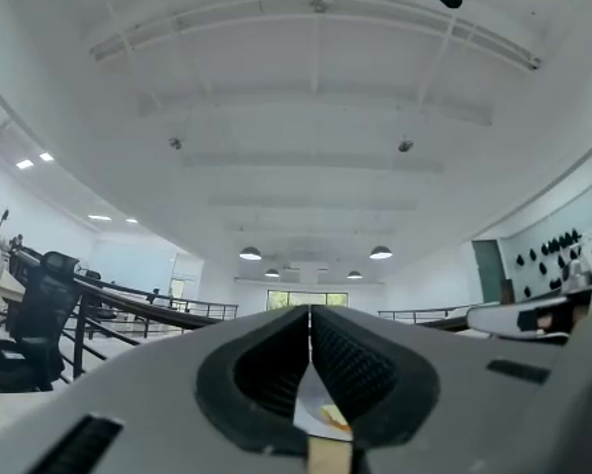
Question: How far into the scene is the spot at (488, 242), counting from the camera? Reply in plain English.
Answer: Around 3.61 metres.

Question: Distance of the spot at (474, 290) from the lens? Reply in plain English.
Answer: Looks like 3.47 metres.

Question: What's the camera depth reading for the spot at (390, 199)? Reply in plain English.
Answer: I'd estimate 4.65 metres.

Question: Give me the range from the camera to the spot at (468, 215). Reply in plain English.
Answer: Looks like 3.20 metres.

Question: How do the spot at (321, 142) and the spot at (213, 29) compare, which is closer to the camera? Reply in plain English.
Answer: The spot at (213, 29) is nearer.

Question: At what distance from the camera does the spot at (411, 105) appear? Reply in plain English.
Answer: Around 2.22 metres.

